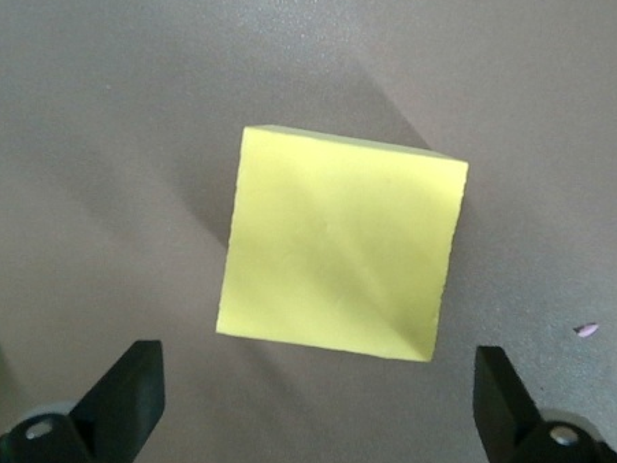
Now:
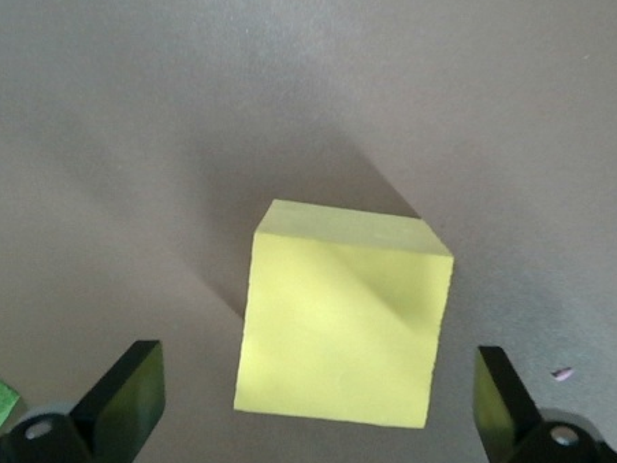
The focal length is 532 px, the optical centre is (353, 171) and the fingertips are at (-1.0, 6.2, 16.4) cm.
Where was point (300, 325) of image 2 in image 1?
[293, 236]
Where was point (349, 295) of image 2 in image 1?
[349, 203]
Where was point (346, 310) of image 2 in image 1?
[345, 221]
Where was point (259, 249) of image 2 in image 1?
[248, 147]
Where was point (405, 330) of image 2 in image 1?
[411, 247]
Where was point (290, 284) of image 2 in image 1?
[282, 188]
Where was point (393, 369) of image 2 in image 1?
[397, 293]
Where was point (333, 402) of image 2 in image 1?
[328, 328]
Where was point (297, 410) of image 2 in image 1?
[288, 335]
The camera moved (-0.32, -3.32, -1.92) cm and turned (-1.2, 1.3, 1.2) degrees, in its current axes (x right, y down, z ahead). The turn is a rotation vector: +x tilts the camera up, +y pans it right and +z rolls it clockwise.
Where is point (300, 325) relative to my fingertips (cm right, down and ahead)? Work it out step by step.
Same point in image 1: (293, 236)
Lens distortion: small
Corrected for the turn = (293, 236) rotated by (1.2, -1.3, -1.2) degrees = (282, 226)
Disparity in y = 226 - 325 = -99 px
Pixels from centre = 226 - 171 = 55 px
Depth = (focal length * move down - pixels from centre * move ahead) / disparity = (532 * (-3.32) - 55 * (-1.92)) / (-99) = (-1766.24 - (-105.6)) / (-99) = -1660.64 / (-99) = 16.8 cm
Right of the camera = (x - centre x) * depth / focal length = (300 - 353) * 16.8 / 532 = -1.7 cm
Down from the camera = (y - centre y) * depth / focal length = (325 - 171) * 16.8 / 532 = 4.9 cm
Offset = (right, down, depth) - fingertips = (-1.7, 4.9, 16.8) - (-1.0, 6.2, 16.4) = (-0.7, -1.3, 0.4) cm
Between the fingers? maybe
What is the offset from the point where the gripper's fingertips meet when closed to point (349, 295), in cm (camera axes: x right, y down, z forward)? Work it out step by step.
Same point in image 1: (349, 203)
Lens distortion: small
Corrected for the turn = (349, 203) rotated by (1.2, -1.3, -1.2) degrees = (337, 192)
Disparity in y = 192 - 295 = -103 px
Pixels from centre = 192 - 171 = 21 px
Depth = (focal length * move down - pixels from centre * move ahead) / disparity = (532 * (-3.32) - 21 * (-1.92)) / (-103) = (-1766.24 - (-40.32)) / (-103) = -1725.92 / (-103) = 16.8 cm
Right of the camera = (x - centre x) * depth / focal length = (349 - 353) * 16.8 / 532 = -0.1 cm
Down from the camera = (y - centre y) * depth / focal length = (295 - 171) * 16.8 / 532 = 3.9 cm
Offset = (right, down, depth) - fingertips = (-0.1, 3.9, 16.8) - (-1.0, 6.2, 16.4) = (0.9, -2.3, 0.4) cm
Between the fingers? no
